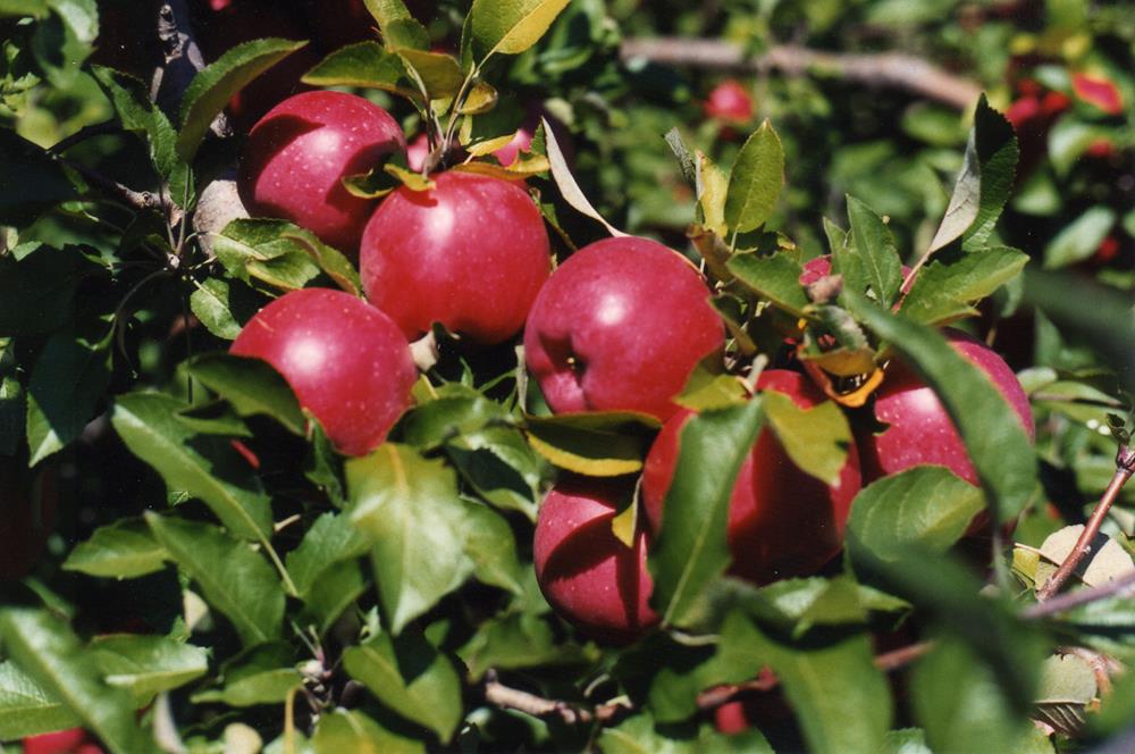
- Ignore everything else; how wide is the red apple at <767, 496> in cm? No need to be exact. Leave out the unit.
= 7
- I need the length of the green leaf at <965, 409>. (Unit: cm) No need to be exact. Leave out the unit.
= 9
